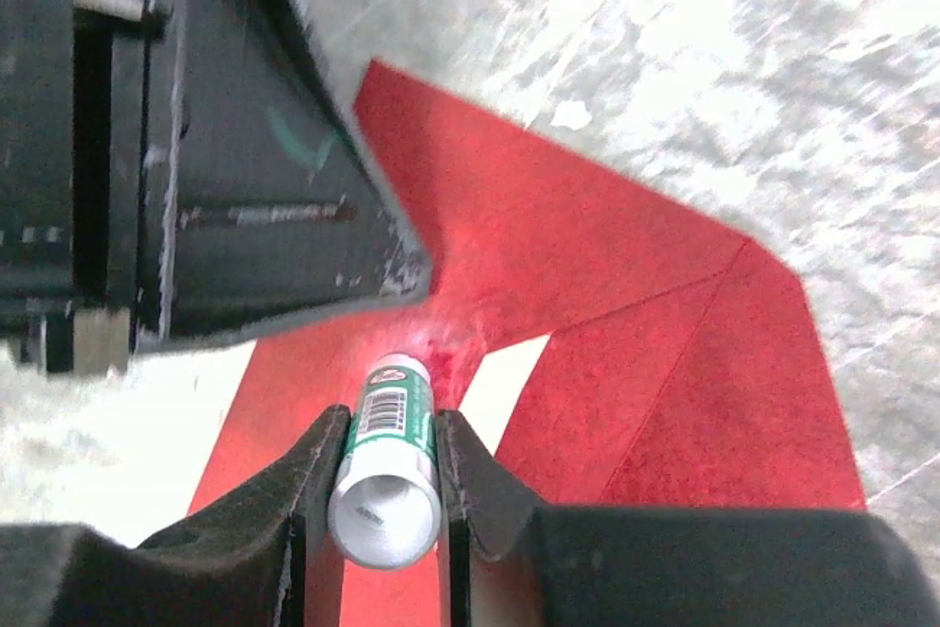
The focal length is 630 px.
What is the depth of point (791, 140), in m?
0.161
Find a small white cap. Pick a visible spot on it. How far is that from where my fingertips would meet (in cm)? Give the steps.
Where the fingertips would meet: at (398, 422), depth ≈ 14.9 cm
Small white cap: at (383, 512), depth ≈ 11.1 cm
Forward = object depth - fingertip depth = 11.1 - 14.9 = -3.8 cm
Right of the fingertips ≈ -0.1 cm
Down from the fingertips ≈ 1.1 cm
Distance = √(forward² + right² + down²) = √((-3.8)² + (-0.1)² + 1.1²) = 4.0 cm
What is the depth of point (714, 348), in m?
0.170
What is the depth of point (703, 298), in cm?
16.8
